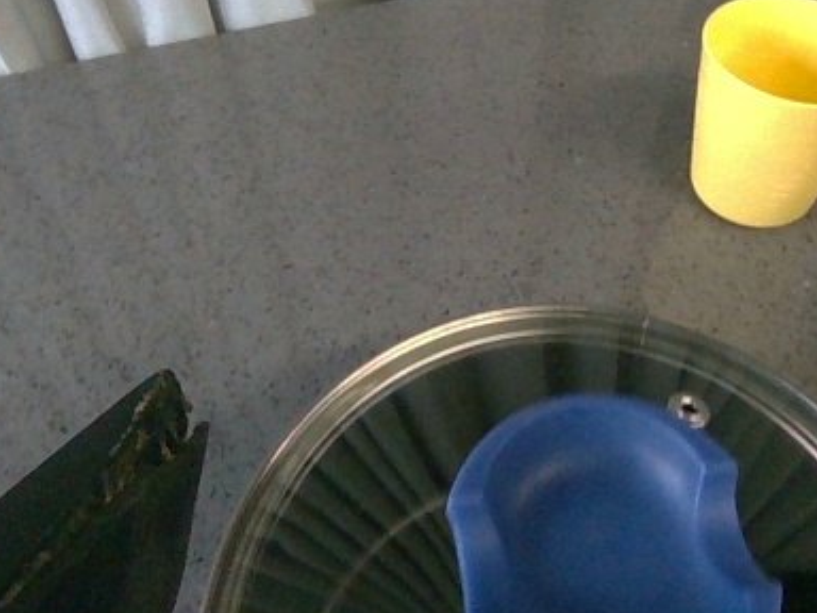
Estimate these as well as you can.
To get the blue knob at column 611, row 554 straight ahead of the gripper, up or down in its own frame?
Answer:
down
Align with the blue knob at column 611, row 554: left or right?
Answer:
right
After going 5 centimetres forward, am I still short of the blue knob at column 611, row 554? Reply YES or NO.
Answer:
NO
